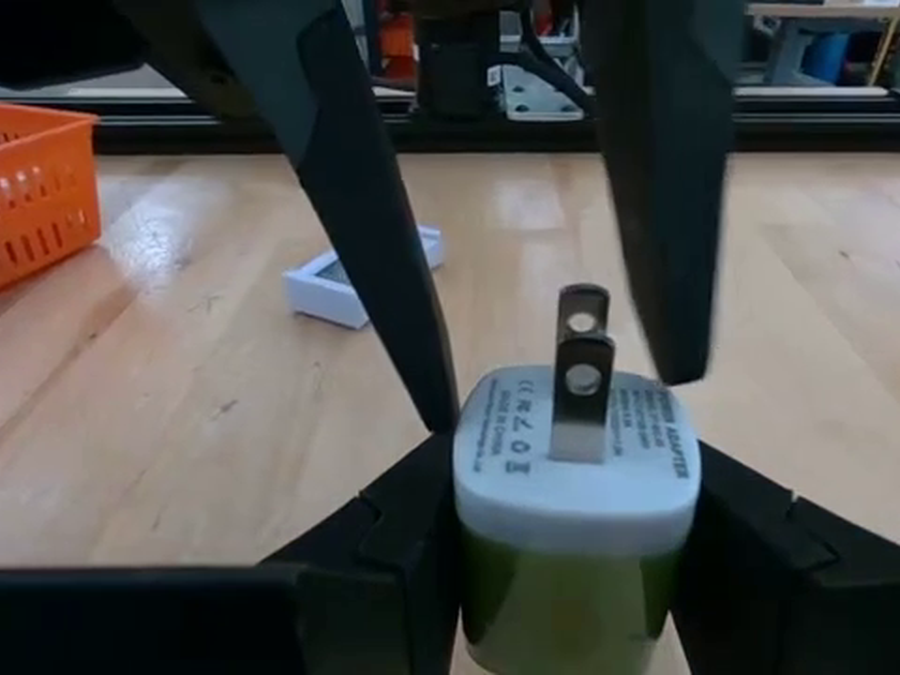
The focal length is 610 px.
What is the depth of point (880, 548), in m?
0.062
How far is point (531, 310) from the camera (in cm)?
24.2
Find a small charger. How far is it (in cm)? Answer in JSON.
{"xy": [576, 497], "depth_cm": 7.2}
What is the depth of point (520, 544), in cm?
7.3
